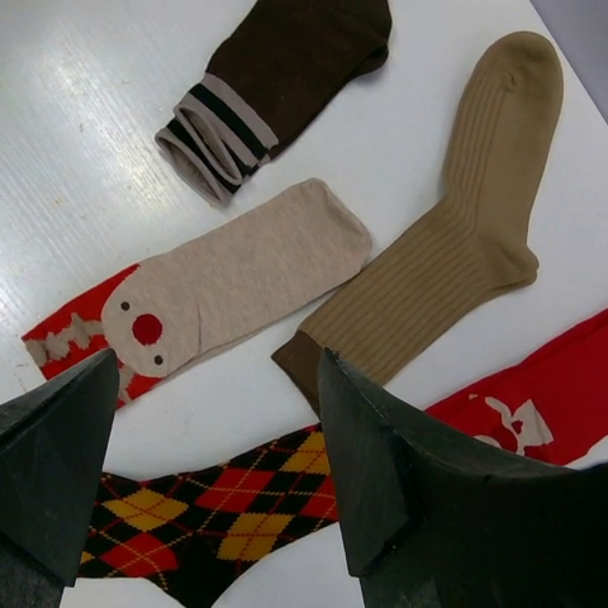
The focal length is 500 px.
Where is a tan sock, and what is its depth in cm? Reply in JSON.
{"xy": [465, 253], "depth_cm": 37.2}
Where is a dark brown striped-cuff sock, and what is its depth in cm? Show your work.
Pixel: (295, 51)
Edge pixels: (235, 33), (311, 120)
Apparent size = √((311 - 235)² + (120 - 33)²) = 116 px
Actual size ≈ 8.1 cm
Distance = focal length × actual size / apparent size = 500 × 8.1 / 116 = 34.9 cm
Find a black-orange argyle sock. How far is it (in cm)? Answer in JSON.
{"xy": [189, 532], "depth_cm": 35.5}
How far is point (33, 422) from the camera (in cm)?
9.3
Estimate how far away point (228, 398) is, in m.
0.367
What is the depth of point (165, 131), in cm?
34.7
